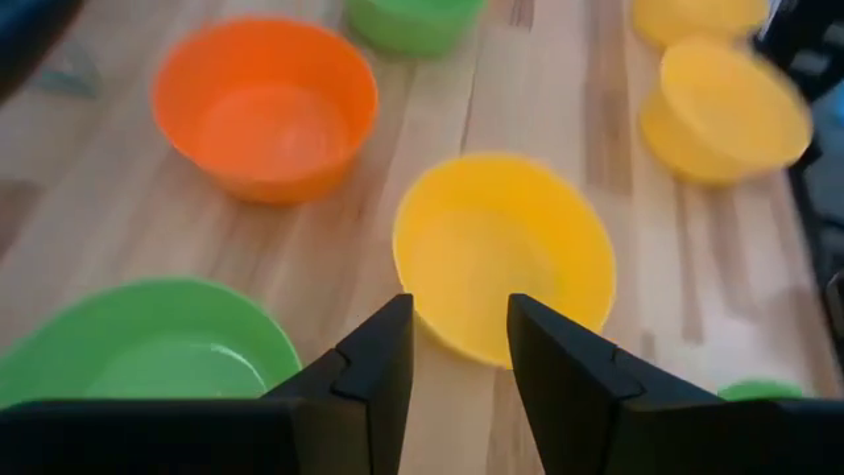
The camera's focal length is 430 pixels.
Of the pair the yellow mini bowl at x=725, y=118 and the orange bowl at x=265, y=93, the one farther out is the yellow mini bowl.
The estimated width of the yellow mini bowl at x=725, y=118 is 11.7 centimeters.
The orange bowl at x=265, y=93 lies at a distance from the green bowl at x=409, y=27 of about 11.2 centimeters.
